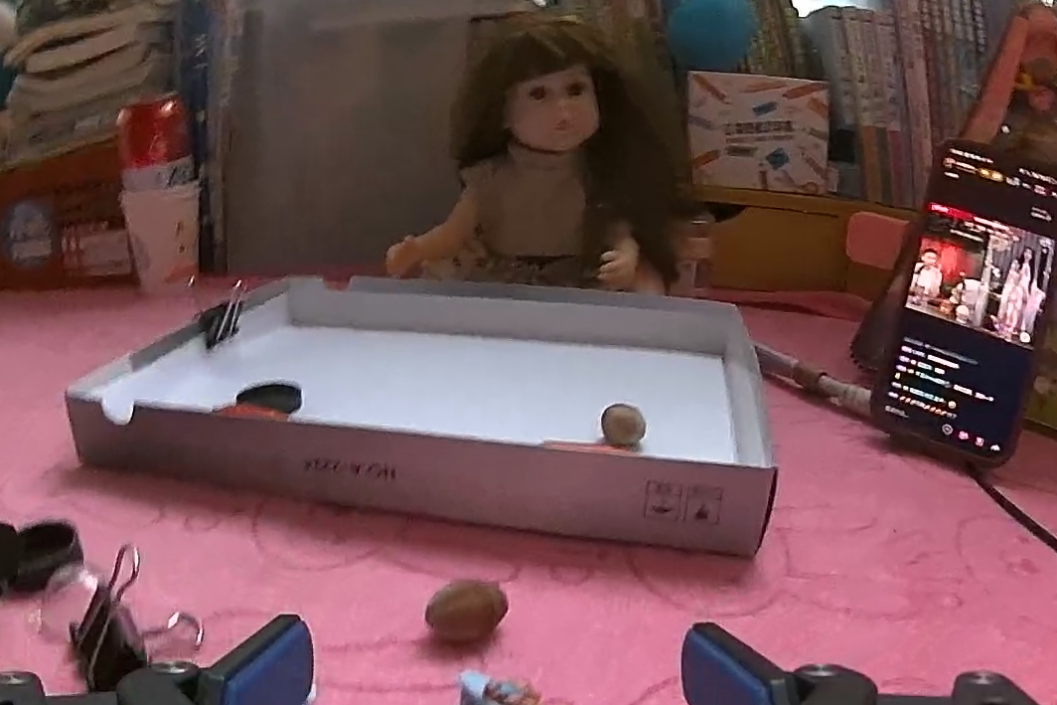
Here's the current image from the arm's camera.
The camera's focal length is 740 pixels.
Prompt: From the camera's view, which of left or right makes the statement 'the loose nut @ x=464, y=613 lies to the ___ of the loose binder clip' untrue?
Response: left

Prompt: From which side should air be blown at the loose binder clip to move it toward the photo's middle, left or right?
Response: left

